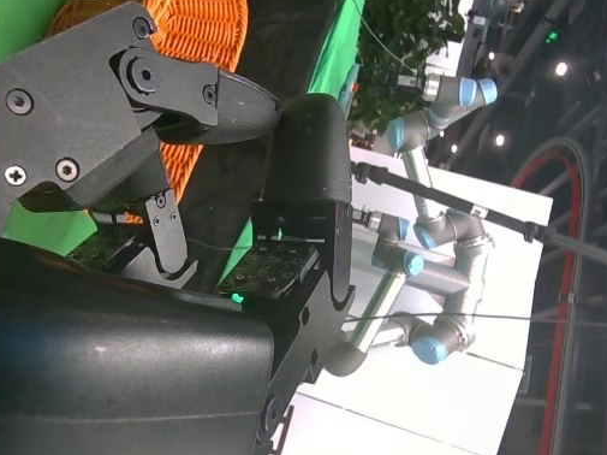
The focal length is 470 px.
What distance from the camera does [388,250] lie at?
4.849ft

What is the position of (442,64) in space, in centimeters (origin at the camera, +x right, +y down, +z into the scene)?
(123.9, -145.4, 418.0)

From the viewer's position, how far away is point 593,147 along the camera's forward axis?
4041 millimetres

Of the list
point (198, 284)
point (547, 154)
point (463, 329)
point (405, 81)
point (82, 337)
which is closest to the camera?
point (82, 337)

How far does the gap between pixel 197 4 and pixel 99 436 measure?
0.499 meters

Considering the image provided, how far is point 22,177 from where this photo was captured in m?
0.086

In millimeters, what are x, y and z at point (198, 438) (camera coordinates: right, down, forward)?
(-19, 38, 84)

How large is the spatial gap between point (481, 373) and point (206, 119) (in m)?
1.940

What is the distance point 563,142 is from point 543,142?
0.748 feet

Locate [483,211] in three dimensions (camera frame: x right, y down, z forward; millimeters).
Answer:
(344, -32, 911)

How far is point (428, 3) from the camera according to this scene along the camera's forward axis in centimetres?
391.9

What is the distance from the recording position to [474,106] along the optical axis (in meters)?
1.282

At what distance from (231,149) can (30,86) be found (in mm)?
889

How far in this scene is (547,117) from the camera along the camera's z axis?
472.8 cm

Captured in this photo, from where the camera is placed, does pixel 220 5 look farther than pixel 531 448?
No

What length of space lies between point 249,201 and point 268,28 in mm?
399

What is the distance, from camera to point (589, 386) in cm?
317.0

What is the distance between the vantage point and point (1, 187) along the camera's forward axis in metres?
0.083

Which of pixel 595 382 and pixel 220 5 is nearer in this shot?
pixel 220 5

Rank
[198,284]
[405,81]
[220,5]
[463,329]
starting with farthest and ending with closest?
[463,329], [405,81], [198,284], [220,5]

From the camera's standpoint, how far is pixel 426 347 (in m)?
1.583

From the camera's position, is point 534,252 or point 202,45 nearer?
point 202,45

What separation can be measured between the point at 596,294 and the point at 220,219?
339.4 cm
